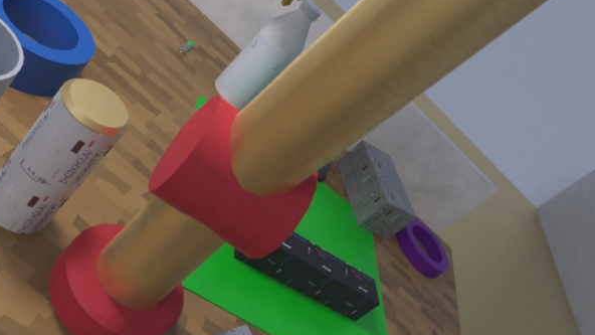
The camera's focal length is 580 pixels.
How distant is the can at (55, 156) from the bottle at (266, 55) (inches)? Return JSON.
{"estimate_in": 17.4}
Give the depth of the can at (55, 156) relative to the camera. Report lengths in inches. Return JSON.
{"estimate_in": 16.2}
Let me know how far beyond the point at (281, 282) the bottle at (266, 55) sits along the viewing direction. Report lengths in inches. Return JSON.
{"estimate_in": 5.8}
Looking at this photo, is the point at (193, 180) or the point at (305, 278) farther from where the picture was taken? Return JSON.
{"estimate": "point at (305, 278)"}
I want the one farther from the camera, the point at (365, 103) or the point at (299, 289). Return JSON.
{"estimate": "point at (299, 289)"}
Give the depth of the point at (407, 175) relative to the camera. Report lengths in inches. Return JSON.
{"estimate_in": 46.4}
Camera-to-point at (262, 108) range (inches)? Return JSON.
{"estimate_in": 13.9}
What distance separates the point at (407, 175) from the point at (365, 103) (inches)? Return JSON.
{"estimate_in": 34.8}
